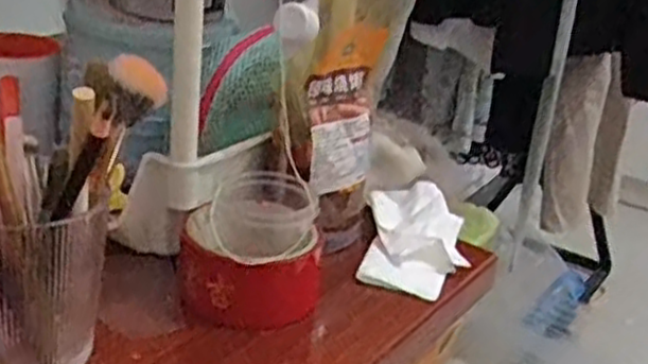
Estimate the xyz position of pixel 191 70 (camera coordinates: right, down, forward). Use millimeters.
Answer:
(-80, -67, 493)

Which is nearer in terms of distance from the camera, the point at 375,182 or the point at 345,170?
the point at 345,170

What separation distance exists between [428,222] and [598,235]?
60.83 inches

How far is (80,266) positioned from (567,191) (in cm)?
133.1

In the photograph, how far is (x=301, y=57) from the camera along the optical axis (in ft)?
1.78

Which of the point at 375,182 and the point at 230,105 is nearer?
the point at 230,105

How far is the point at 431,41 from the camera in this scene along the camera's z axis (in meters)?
1.29

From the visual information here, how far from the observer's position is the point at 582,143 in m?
1.52

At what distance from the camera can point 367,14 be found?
1.921ft

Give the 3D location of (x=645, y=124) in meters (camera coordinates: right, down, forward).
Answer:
(1.005, -0.179, 2.604)

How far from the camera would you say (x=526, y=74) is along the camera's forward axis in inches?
50.30

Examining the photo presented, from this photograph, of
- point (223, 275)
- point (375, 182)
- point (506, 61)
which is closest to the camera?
point (223, 275)

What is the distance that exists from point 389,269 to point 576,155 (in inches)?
41.67

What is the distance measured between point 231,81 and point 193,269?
129 millimetres

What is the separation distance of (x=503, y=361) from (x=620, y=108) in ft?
2.16

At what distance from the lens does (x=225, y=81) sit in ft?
1.79

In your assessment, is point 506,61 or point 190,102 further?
point 506,61

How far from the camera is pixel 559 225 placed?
162.3 cm

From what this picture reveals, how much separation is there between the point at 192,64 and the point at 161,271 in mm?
148

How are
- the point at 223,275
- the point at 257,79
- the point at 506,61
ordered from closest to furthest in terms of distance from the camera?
the point at 223,275 < the point at 257,79 < the point at 506,61

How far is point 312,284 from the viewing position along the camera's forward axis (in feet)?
1.76

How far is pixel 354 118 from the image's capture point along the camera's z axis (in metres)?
0.60

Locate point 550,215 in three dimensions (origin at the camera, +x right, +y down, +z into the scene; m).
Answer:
(0.447, 0.067, 1.634)
